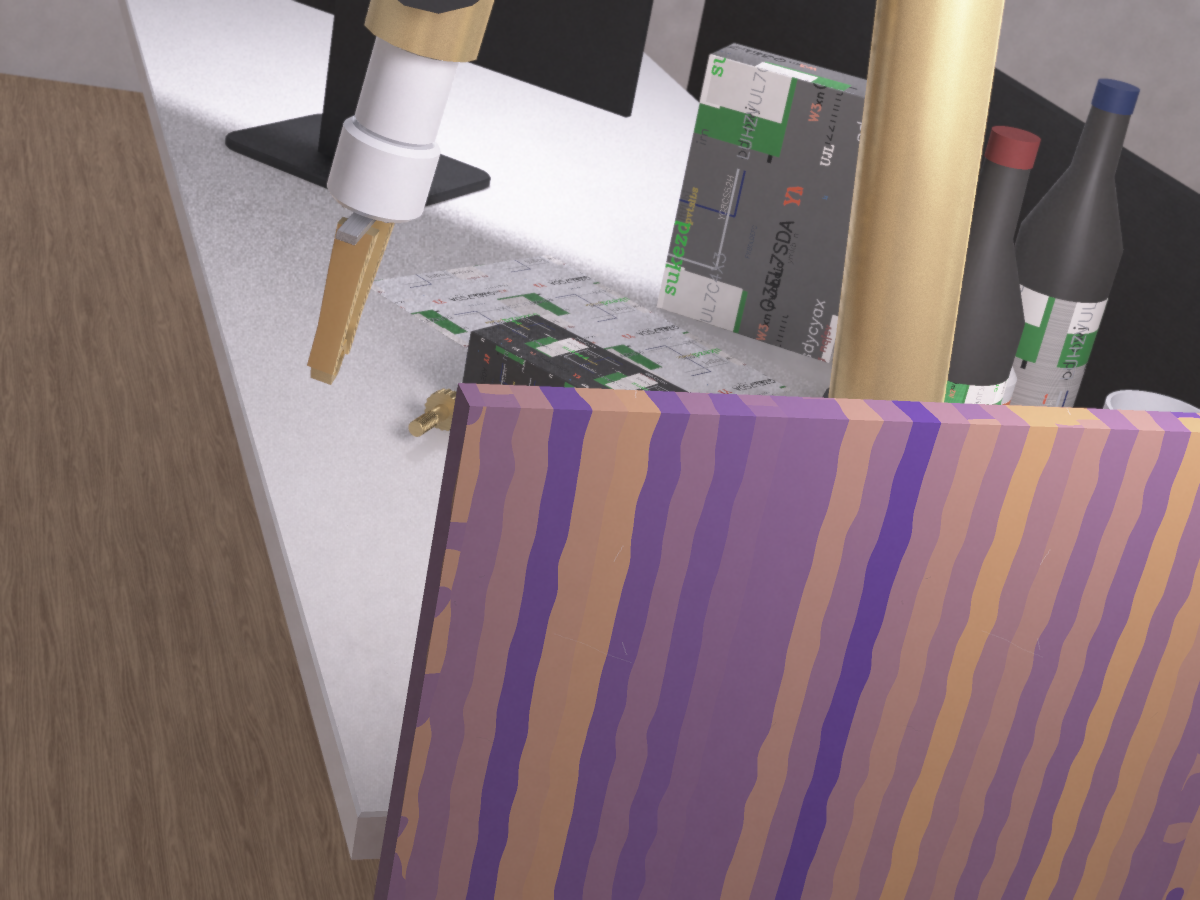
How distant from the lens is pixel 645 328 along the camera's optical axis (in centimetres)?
154.0

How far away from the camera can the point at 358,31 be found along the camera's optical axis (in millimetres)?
1703

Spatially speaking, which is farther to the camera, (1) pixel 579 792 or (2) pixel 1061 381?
(2) pixel 1061 381

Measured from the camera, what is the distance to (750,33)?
2.669 m

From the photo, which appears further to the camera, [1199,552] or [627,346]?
[627,346]

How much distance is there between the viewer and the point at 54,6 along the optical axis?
13.454 feet

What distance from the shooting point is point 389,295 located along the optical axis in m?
1.502

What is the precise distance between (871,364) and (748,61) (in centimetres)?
53.5

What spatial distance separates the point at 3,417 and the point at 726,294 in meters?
1.505

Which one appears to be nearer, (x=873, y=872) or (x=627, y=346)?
(x=873, y=872)

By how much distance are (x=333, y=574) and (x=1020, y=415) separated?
467 millimetres

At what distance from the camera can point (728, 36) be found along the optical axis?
2743 millimetres

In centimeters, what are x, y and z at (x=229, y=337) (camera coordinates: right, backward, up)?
(-27.6, -137.2, 8.4)

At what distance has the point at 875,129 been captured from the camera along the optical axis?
3.243 feet

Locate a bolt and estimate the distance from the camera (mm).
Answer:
(435, 413), 1274 mm

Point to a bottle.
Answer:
(1071, 257)

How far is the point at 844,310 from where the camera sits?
1040mm

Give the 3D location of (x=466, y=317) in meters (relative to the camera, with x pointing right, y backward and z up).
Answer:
(-0.108, -1.490, 0.107)

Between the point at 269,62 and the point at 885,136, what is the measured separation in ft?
3.992
